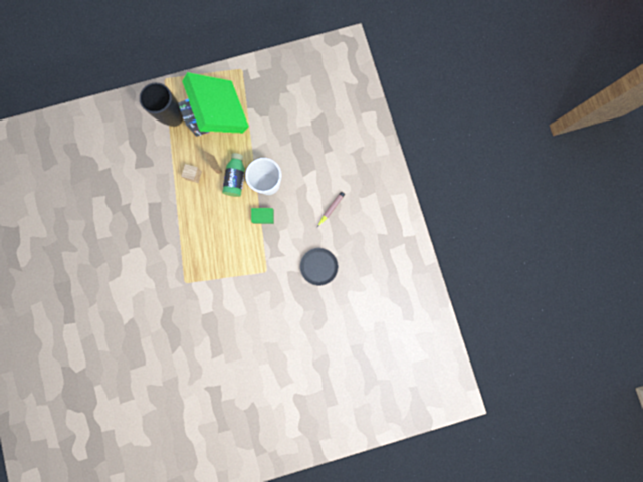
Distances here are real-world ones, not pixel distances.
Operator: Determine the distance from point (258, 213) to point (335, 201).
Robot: around 8 in
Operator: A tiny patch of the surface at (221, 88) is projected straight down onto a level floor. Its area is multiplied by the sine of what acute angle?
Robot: around 45 degrees
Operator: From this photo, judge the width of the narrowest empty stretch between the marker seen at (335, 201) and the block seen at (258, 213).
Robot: around 4 in
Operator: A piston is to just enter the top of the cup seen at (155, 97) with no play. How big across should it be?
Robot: around 3 in
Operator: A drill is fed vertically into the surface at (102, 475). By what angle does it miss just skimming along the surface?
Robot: around 90 degrees
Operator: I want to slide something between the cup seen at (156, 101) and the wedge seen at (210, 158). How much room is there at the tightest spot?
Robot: around 4 in
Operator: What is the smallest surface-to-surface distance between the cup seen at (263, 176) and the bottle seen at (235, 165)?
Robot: around 1 in
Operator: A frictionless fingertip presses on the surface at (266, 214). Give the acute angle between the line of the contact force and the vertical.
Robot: around 0 degrees
